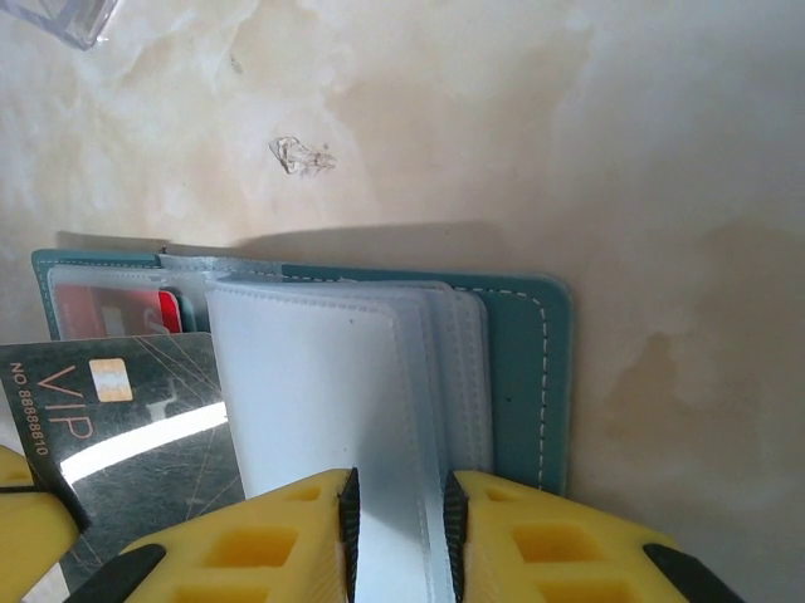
Operator: How much lateral travel brings the tool tip in line with the red credit card? Answer in centimeters.
Robot: left by 8.6
Operator: Would the hand remain short of the red credit card following a 3.2 cm forward move along its axis? Write 1 for yes and 0 for no.
Robot: 1
Operator: Does pointing the jaws straight at the red credit card require an upward or a downward shift in the gripper camera image?
Robot: up
